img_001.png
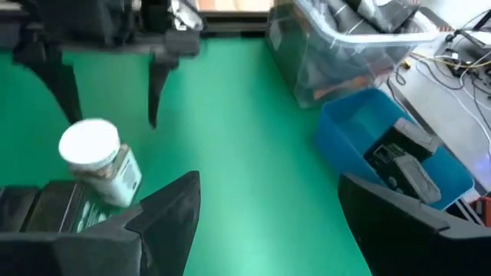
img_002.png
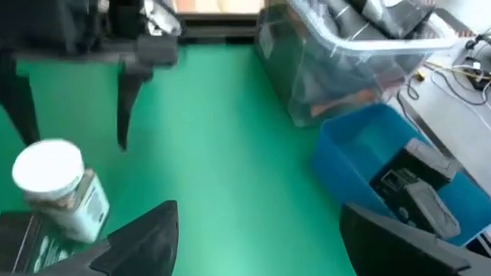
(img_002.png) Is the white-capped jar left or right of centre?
left

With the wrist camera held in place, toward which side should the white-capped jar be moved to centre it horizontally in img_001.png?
right

